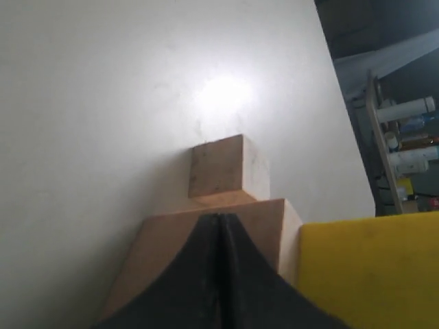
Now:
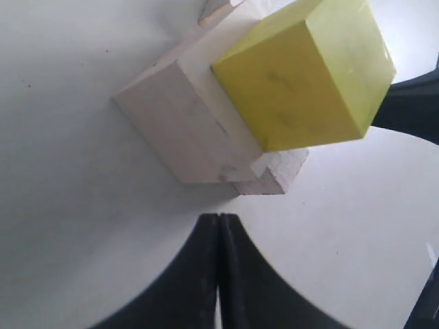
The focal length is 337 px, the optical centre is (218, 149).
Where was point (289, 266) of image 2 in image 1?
out of view
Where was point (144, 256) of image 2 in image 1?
out of view
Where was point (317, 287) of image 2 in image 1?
out of view
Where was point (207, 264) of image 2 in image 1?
on the gripper
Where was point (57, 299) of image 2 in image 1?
out of view
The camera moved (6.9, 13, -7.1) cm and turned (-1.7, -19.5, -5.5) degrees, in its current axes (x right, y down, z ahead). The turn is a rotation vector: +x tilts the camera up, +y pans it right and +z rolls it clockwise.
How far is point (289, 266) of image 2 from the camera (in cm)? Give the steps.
Match in image 1: out of view, so can't triangulate
Estimated depth ~ 31.8 cm
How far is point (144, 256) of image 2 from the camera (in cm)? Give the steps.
Match in image 1: out of view, so can't triangulate
Estimated depth ~ 22.6 cm
